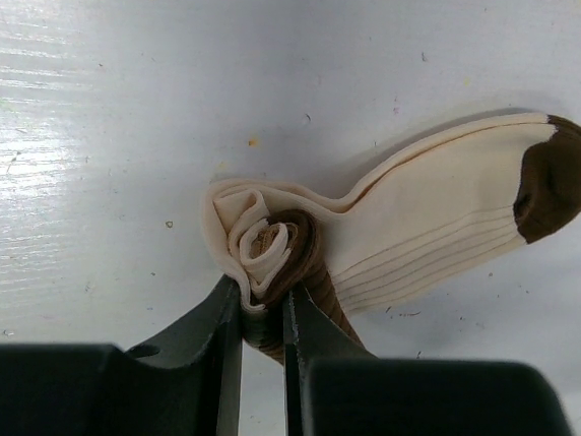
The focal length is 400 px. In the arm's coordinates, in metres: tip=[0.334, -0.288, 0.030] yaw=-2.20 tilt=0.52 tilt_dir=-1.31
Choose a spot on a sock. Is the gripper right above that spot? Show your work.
Sock: at (481, 188)
Spot straight below the gripper: (267, 278)
Offset right in the image ≈ 0.108 m
Offset up in the image ≈ 0.018 m
Image right, in the arm's axes = (cos(yaw), sin(yaw)) = (cos(-2.20), sin(-2.20)) = (-0.589, -0.808)
Image up, in the arm's axes = (-sin(yaw), cos(yaw)) = (0.808, -0.589)
Move = offset right · image right + offset up · image up = 0.108 · (-0.589, -0.808) + 0.018 · (0.808, -0.589) = (-0.049, -0.098) m
Target = tip + move = (0.334, -0.288) + (-0.049, -0.098) = (0.285, -0.386) m
Length of the move = √((-0.049)² + (-0.098)²) = 0.110 m
Lined up (within 0.02 m)? 0.110 ≥ 0.02, so no
